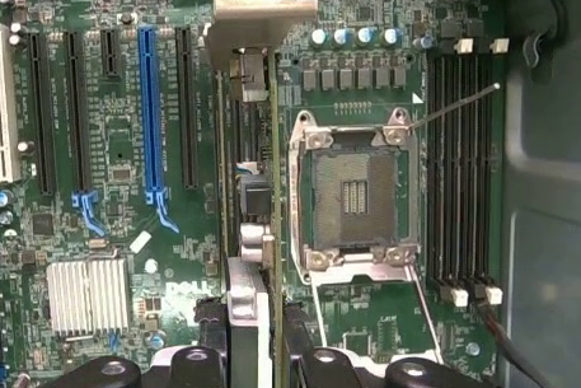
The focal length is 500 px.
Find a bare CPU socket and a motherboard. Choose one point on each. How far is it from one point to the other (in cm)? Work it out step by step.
Bare CPU socket: pixel (355, 194), depth ≈ 29.3 cm
Motherboard: pixel (120, 136), depth ≈ 28.5 cm
Gap in the image plane ≈ 14.0 cm
Depth gap = 29.3 − 28.5 = 0.8 cm
Straight-line distance = √(gap in the image plane² + depth gap²) = √(14.0² + 0.8²) = 14.0 cm
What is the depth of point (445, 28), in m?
0.28
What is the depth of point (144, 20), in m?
0.28
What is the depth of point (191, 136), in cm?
28.3
